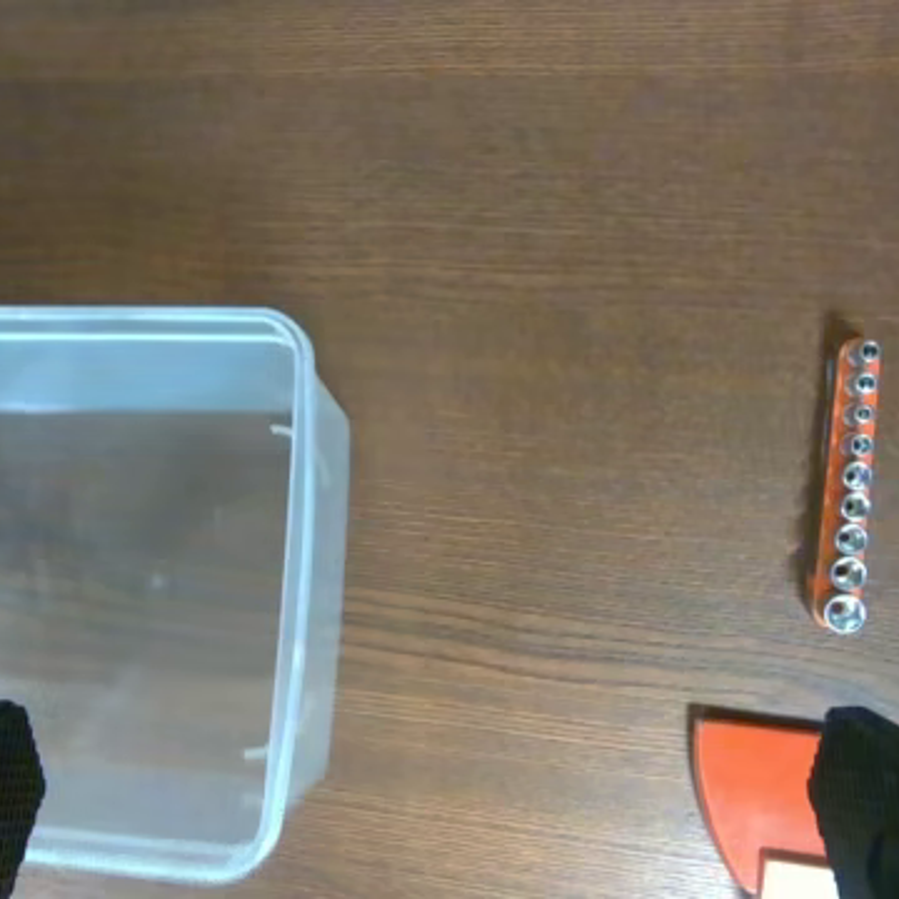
[request] Give me the side offset to the container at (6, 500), measured from the fingertips. Answer in centimetres. Use a full sentence.
[reply] The horizontal offset in the image from the tool tip to the container is 20.9 centimeters left.
[request] Determine if the end effector, advanced 10 centimeters along its pointing direction, would still be short of the container. Reply YES or NO.
[reply] YES
